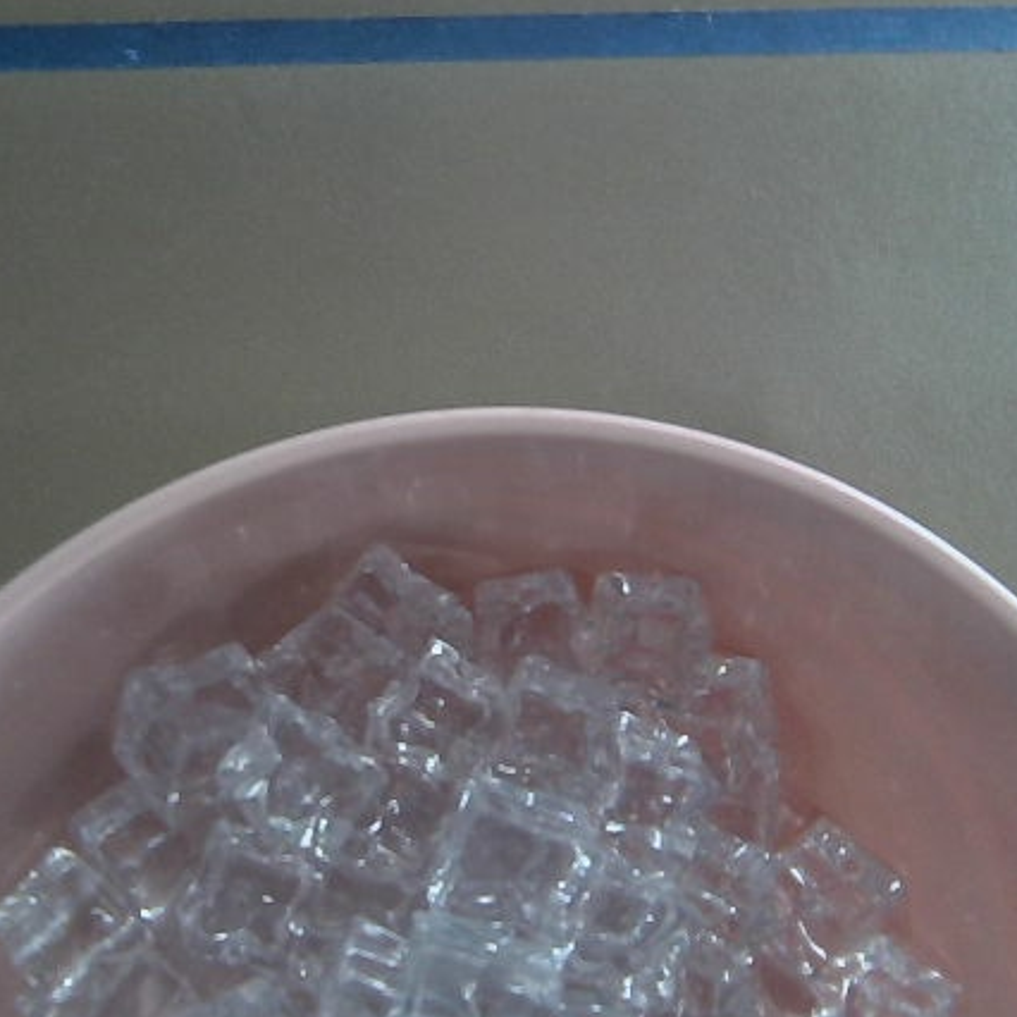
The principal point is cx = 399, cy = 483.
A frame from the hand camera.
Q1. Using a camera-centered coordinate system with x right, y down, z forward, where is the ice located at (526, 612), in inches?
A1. (0.9, 0.9, 7.9)

